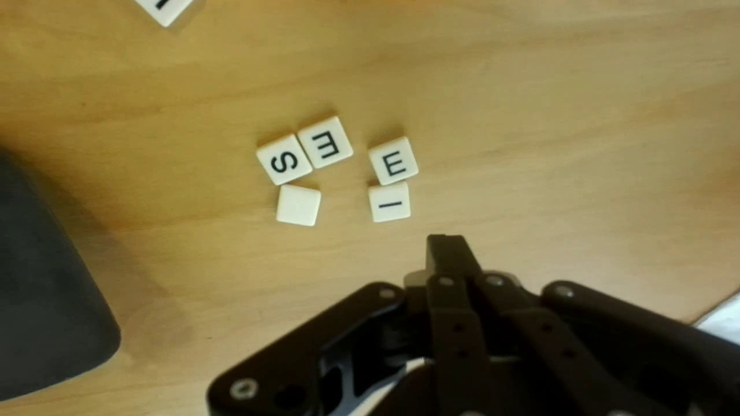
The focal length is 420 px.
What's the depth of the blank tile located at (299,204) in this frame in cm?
19.7

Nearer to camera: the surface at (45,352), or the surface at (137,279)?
surface at (45,352)

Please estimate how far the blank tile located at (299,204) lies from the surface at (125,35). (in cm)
9.3

